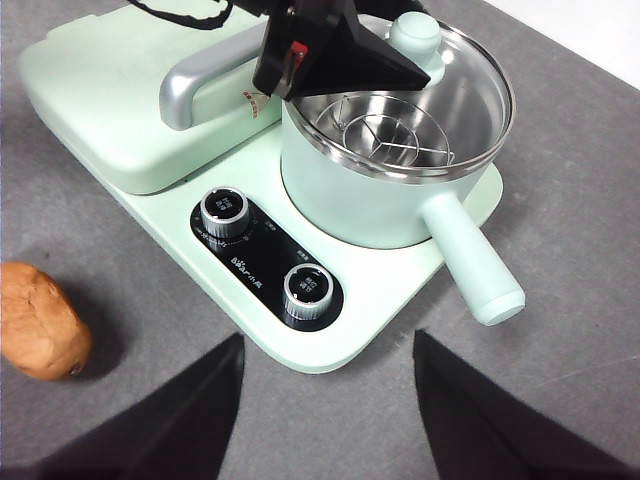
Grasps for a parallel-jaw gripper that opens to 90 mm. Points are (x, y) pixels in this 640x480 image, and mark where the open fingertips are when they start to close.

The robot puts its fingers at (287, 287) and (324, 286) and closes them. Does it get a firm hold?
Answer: No

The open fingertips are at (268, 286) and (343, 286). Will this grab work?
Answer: Yes

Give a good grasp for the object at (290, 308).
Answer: [[267, 287], [345, 305]]

